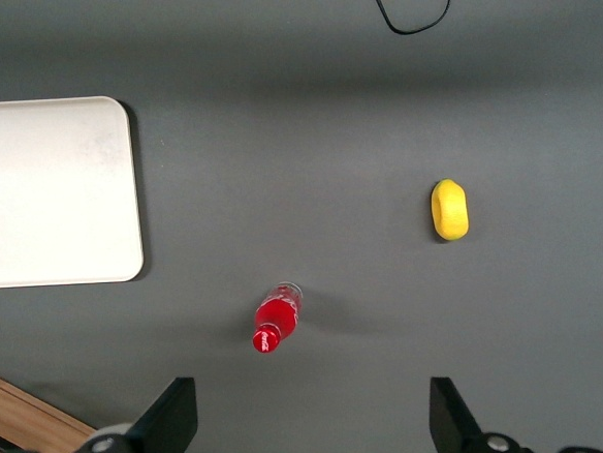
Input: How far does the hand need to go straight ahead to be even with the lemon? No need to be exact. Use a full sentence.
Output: Along where the gripper points, the separation between its tips and the lemon is 399mm.
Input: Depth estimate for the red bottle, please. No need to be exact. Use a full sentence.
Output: In camera coordinates, the red bottle has a depth of 461mm.
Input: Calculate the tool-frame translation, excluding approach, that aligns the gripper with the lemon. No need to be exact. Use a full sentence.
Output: Depth aside, aligning with the lemon needs a move of 165mm right and 55mm up.
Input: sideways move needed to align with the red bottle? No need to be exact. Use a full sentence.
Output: The sideways correction needed to align the end effector with the red bottle is 57mm left.
